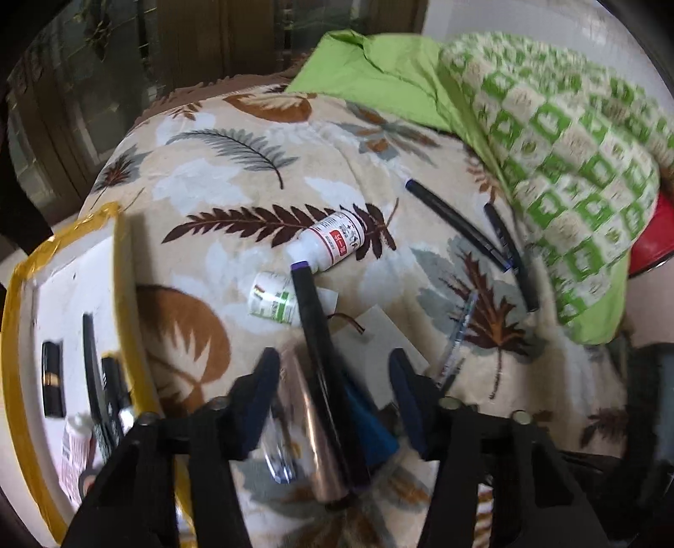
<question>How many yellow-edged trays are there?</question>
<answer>Just one.</answer>
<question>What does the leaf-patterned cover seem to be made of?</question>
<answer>It seems to be made of fabric.</answer>
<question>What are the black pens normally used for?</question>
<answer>They are normally used for writing or drawing.</answer>
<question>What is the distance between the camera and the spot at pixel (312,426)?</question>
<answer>13.1 cm</answer>
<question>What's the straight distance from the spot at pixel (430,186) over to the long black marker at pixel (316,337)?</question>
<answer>22.4 cm</answer>
